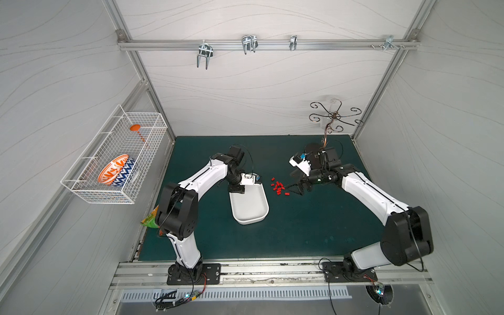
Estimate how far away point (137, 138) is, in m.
0.788
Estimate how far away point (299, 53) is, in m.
0.865
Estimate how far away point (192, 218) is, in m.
0.493
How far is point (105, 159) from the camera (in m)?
0.673
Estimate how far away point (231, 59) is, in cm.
88.6
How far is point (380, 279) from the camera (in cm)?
75.3
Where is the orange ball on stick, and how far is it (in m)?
(135, 127), 0.813 m
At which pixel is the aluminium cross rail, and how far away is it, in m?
(123, 44), 0.779 m
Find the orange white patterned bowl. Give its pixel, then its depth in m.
(116, 173), 0.584 m
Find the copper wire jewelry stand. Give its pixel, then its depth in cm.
(334, 117), 88.3 cm
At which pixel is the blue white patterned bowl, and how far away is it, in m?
(125, 176), 0.597 m
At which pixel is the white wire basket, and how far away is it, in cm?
(114, 168), 66.2 cm
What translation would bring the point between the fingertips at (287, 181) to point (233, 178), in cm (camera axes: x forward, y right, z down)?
-4.9, -22.5, -1.9
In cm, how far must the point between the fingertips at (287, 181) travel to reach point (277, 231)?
23.6
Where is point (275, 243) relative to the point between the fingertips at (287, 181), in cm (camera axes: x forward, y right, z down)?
1.4, -5.1, 27.1
